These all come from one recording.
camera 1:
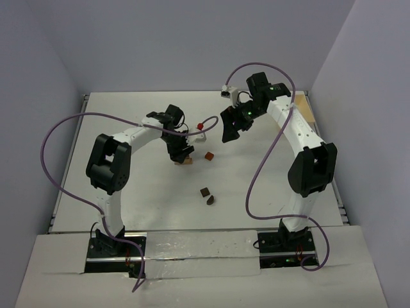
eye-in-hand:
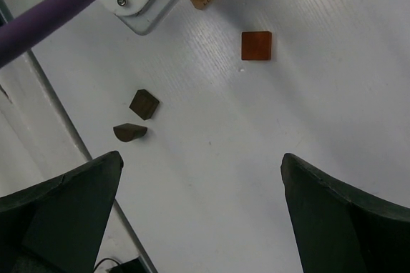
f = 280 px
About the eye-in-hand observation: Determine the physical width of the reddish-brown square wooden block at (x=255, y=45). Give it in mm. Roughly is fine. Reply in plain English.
My estimate is 32 millimeters.

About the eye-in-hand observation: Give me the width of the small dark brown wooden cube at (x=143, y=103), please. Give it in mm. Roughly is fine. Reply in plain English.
Somewhere near 33 millimeters.

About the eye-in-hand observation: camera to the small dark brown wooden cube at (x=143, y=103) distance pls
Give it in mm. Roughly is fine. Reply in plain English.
Looks like 368 millimeters.

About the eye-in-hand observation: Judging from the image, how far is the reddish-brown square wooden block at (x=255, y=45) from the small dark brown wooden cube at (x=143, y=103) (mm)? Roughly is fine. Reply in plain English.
Somewhere around 163 millimeters.

